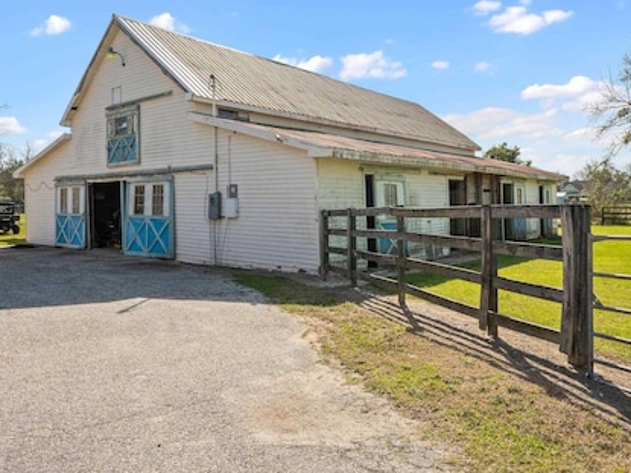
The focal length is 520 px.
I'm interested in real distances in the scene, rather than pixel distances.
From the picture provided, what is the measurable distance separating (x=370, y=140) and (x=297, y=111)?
4.20m

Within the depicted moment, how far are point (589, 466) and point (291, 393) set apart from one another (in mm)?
2244

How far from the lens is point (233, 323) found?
22.6 ft

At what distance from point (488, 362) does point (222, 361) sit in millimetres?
2619

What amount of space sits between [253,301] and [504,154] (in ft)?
170

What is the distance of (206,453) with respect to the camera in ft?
10.9

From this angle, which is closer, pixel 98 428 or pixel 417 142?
pixel 98 428

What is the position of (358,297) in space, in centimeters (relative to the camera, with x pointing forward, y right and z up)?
(855, 70, -100)

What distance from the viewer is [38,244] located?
788 inches

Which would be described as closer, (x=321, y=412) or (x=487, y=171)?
(x=321, y=412)

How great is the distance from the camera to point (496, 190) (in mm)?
19340

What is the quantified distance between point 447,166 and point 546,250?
963 centimetres

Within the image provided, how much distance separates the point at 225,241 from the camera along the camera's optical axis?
1305 cm

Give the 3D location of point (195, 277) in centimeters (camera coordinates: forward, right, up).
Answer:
(1106, -258, -88)

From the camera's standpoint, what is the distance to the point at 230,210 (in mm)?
12663

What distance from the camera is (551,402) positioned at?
13.1ft

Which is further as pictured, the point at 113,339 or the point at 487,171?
the point at 487,171

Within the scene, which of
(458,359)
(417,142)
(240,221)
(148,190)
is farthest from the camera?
(417,142)

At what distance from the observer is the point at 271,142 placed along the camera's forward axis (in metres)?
11.7

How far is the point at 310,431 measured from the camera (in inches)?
144

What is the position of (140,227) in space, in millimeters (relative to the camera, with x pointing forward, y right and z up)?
(15287, -5198, 279)

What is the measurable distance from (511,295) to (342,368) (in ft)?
15.5

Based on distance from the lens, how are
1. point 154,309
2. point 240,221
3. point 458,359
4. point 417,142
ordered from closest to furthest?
point 458,359, point 154,309, point 240,221, point 417,142
